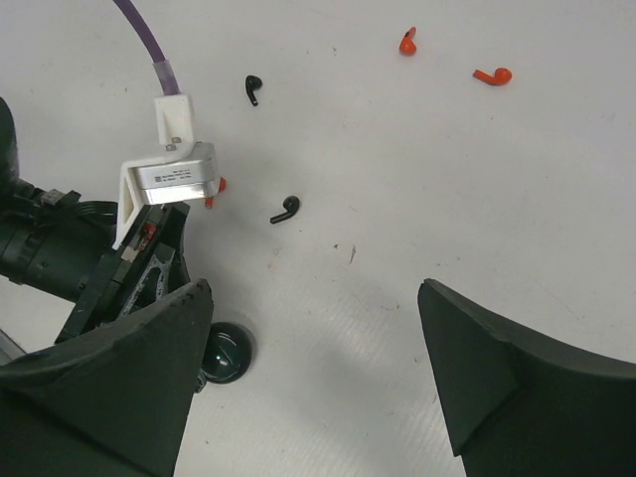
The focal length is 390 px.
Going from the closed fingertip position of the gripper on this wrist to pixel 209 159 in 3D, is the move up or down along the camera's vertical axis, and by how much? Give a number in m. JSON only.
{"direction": "up", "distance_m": 0.063}

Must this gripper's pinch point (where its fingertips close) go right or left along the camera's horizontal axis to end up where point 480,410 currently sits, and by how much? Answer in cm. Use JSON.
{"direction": "right", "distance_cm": 4.1}

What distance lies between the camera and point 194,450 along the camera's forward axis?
30.8cm

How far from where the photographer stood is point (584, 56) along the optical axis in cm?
34.2

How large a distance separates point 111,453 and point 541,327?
0.296 meters

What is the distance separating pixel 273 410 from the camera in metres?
0.306

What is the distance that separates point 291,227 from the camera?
1.138 feet

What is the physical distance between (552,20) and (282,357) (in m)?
0.392

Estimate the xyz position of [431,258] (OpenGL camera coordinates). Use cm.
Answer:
(9.2, -1.4, -31.6)

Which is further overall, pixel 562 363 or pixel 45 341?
pixel 45 341

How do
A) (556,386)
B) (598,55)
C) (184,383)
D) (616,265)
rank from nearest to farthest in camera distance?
(556,386)
(184,383)
(616,265)
(598,55)

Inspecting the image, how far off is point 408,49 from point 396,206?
0.523 ft

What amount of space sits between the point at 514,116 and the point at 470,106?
38mm

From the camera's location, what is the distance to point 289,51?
0.403 metres

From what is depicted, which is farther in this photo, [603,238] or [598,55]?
[598,55]

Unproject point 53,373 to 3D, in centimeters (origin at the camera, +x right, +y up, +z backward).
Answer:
(-4.3, -2.1, -6.2)

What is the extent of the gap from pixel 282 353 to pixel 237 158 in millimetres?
190

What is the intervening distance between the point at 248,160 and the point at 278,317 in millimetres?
154

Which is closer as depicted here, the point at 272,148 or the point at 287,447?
the point at 287,447

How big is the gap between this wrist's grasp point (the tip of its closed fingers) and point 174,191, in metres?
0.110

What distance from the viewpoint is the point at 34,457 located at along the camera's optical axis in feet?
0.200

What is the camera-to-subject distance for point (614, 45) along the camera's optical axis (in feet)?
1.113

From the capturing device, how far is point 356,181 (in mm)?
348

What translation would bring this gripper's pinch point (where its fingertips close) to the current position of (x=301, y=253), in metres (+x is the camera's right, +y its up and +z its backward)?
(-0.014, 0.007, -0.189)

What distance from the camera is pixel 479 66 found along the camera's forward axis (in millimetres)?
358

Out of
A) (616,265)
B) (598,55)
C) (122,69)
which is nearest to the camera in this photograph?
(616,265)

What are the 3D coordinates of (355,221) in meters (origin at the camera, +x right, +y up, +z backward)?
(0.031, 0.017, -0.338)
